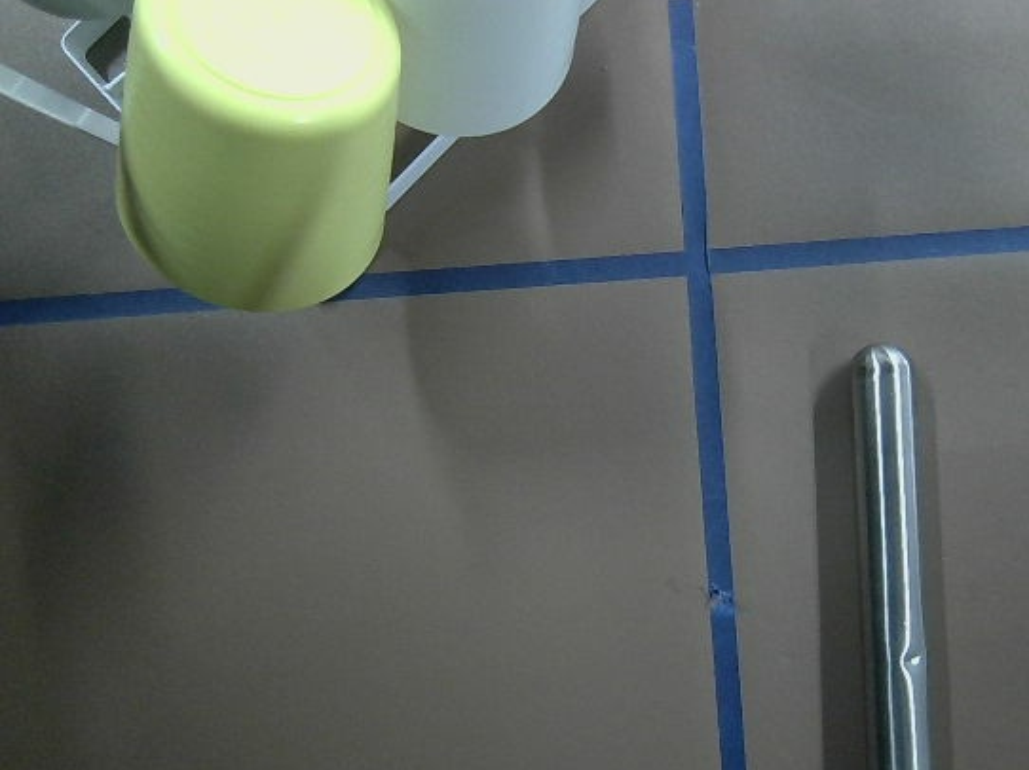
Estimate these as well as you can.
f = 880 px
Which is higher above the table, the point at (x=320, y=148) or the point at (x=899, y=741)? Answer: point at (x=320, y=148)
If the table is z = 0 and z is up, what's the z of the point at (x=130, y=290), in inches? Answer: 0.0
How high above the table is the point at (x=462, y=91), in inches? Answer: 4.1
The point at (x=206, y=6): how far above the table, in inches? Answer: 6.1
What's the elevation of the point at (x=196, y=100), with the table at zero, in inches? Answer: 6.2
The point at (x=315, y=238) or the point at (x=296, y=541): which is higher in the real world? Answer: point at (x=315, y=238)
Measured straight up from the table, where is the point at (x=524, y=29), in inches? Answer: 4.7
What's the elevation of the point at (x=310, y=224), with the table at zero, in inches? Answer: 4.7
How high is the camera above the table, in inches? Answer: 13.7
